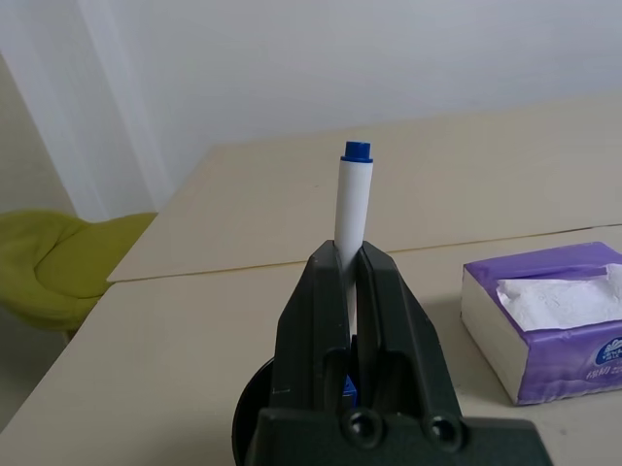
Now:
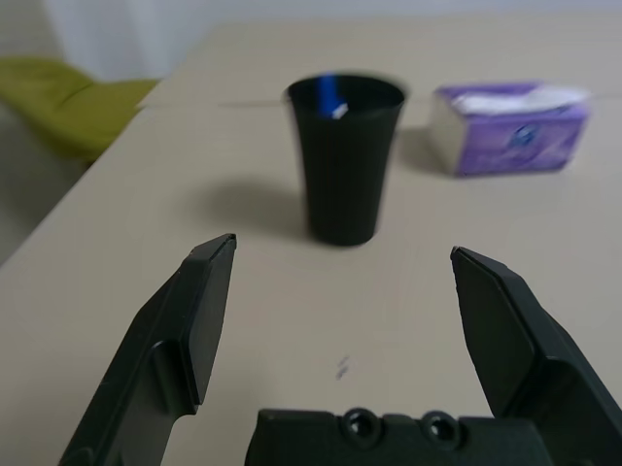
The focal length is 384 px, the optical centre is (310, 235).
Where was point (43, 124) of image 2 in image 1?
[12, 297]
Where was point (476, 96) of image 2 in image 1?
[533, 289]
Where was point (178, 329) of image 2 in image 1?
on the gripper
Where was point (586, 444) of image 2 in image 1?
on the gripper
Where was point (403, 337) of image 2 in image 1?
out of view
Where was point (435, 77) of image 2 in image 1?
[454, 209]
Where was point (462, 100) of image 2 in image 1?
[514, 296]
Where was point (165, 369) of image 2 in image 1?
on the gripper
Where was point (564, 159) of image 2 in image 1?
out of view
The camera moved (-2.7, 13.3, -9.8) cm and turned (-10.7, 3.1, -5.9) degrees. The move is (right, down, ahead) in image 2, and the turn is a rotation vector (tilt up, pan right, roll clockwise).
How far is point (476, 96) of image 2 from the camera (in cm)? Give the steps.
Match in image 1: (533, 289)
Lens distortion: small
With the camera's turn undone = (533, 289) rotated by (10.7, -3.1, 5.9) degrees = (500, 237)
Shift in y = 237 − 96 = 141 px
Pixels from centre = 237 − 235 = 2 px
Depth = (focal length × move down − pixels from centre × move ahead) ÷ shift = (384 × 13.3 − 2 × (-9.8)) ÷ 141 = (5107.2 − (-19.6)) ÷ 141 = 5126.8 ÷ 141 = 36.4 cm
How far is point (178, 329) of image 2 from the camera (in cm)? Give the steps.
Match in image 1: it moves with the camera, so can't triangulate
Estimated depth ≈ 8.0 cm
